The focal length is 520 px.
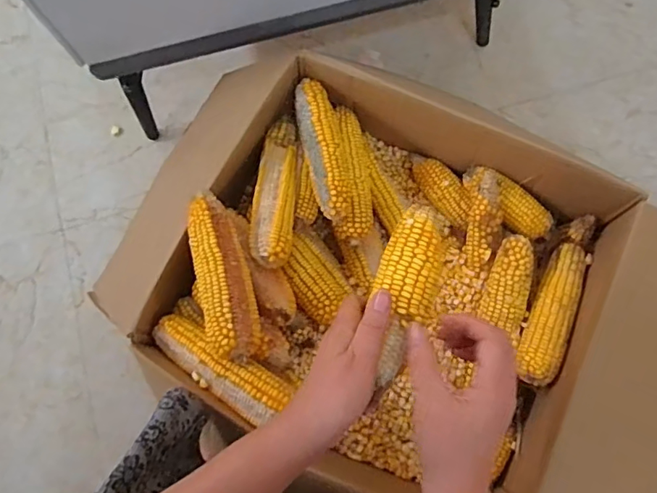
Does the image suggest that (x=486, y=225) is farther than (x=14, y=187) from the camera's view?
No

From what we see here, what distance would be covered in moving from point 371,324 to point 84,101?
82.5cm

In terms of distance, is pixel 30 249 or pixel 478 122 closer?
pixel 478 122

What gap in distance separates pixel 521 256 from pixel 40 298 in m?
0.764

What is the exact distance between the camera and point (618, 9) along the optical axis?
967mm

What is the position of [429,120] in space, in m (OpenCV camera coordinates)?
(0.133, -0.165, 0.678)

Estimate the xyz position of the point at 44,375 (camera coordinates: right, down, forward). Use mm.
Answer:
(-454, 207, 845)

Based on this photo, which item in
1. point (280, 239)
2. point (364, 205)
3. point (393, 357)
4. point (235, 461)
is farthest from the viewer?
point (364, 205)

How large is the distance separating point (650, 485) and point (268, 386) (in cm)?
42.4

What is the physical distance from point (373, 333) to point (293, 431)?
87mm

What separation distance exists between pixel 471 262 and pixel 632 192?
203 millimetres

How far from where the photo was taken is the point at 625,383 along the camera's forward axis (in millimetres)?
578

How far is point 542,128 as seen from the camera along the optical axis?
927 millimetres

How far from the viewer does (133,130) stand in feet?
3.163

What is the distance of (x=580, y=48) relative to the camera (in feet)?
3.124

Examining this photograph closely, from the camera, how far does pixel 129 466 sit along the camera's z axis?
1.428ft

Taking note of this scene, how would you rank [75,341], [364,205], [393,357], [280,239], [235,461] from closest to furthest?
1. [235,461]
2. [393,357]
3. [280,239]
4. [364,205]
5. [75,341]

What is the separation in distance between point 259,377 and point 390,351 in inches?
7.87

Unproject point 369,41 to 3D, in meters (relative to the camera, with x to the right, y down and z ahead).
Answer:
(0.077, -0.380, 0.963)

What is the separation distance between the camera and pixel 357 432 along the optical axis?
61.8cm

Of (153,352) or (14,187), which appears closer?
(153,352)

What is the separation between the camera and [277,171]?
2.132ft

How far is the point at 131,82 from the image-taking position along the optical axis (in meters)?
0.847
